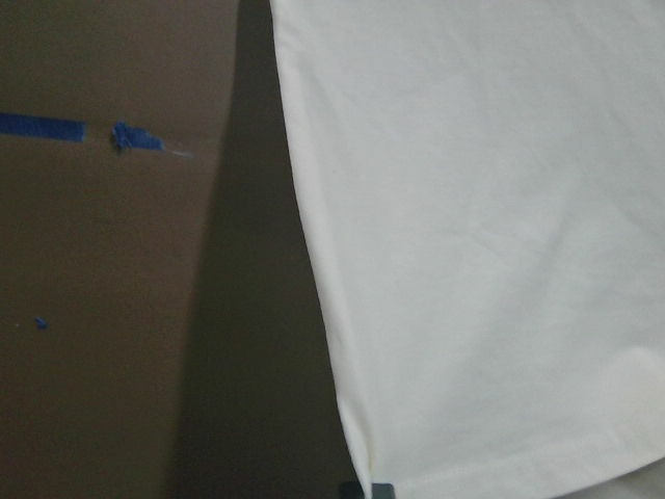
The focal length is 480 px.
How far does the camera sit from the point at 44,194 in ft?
0.737

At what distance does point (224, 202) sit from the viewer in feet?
0.796

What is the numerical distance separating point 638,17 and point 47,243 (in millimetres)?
345

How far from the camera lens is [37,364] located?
0.225 meters

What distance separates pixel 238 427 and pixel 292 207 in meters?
0.115

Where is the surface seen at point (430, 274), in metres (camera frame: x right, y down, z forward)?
(0.050, 0.012, 0.249)

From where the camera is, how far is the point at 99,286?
22.9 centimetres

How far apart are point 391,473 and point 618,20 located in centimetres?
27.8

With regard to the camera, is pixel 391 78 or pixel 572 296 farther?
pixel 572 296

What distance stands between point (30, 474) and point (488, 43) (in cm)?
31.9

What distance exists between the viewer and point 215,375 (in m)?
0.241

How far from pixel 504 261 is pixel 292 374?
0.422 feet

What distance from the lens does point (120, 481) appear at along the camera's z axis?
0.234 m

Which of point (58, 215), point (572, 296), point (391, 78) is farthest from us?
point (572, 296)

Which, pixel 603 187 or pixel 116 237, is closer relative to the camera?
pixel 116 237

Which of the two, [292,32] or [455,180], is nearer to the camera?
[292,32]

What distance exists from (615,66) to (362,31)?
0.155 metres

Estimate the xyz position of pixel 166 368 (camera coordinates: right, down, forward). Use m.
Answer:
(-0.081, 0.057, 0.236)

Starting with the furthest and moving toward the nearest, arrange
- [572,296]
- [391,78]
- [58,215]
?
[572,296], [391,78], [58,215]

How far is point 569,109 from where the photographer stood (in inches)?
11.04

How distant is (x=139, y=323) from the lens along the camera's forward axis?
23.3cm

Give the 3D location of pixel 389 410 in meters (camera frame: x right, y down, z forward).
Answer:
(0.026, 0.073, 0.224)

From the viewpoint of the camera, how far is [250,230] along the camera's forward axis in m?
0.245
